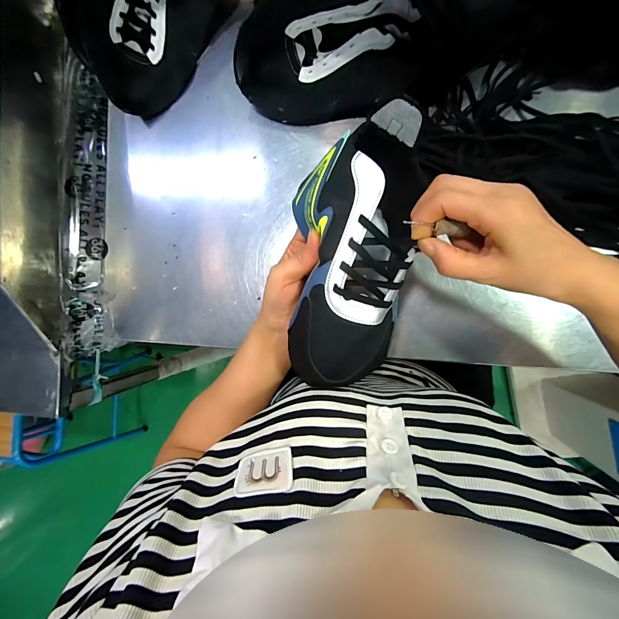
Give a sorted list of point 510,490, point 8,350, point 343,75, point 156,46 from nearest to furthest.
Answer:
point 510,490
point 343,75
point 156,46
point 8,350

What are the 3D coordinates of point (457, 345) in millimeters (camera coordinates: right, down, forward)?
(192, 47, 411)

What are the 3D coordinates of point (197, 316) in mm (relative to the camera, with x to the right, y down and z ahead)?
(-165, 11, 466)

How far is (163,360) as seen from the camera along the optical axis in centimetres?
77.4

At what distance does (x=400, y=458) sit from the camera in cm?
21.5

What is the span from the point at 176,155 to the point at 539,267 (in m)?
0.484

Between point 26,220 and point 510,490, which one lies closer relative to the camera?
point 510,490

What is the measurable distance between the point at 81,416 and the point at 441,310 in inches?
70.08

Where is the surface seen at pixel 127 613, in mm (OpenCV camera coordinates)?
(-95, 158, 164)

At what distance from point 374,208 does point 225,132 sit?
1.080 feet

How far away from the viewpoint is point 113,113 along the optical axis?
1.603 feet

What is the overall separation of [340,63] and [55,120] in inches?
17.07

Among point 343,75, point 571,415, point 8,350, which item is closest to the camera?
point 343,75

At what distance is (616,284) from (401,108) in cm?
20.8

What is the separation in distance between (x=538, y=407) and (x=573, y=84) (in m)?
1.003

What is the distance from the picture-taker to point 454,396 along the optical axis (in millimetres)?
261

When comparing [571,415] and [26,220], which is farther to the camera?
[571,415]

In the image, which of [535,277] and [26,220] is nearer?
[535,277]

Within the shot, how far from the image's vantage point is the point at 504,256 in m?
0.218

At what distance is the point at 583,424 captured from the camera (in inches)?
37.76

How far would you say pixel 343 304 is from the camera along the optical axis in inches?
10.38

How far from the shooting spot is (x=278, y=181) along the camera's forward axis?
439mm

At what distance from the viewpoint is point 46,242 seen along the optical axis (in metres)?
0.460
